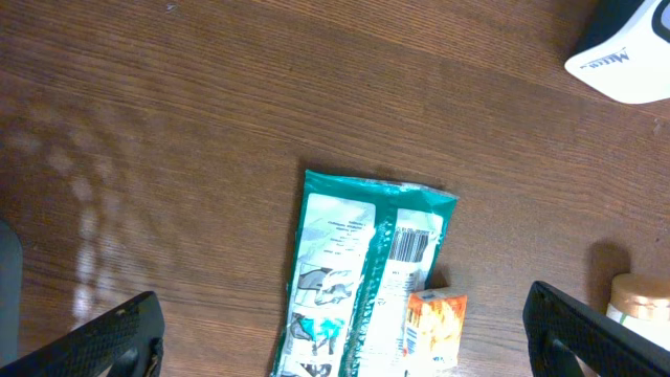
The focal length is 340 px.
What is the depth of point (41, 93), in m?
0.268
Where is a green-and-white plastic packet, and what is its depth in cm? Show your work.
Position in the image: (371, 234)
Edges: (292, 271), (412, 292)
Size in the image = sqrt((412 - 292)^2 + (292 - 271)^2) = 122 px
Actual size: about 11.4 cm
Distance = focal length * actual size / size in the image = 340 * 11.4 / 122 = 31.8 cm
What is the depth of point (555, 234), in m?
0.344
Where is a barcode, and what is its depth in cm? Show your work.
Position in the image: (410, 240)
Edges: (392, 243), (426, 247)
Size in the image = sqrt((426 - 392)^2 + (247 - 243)^2) = 34 px
Actual size: about 3.3 cm
Distance = focal length * actual size / size in the image = 340 * 3.3 / 34 = 33.0 cm
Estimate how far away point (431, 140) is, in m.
0.313
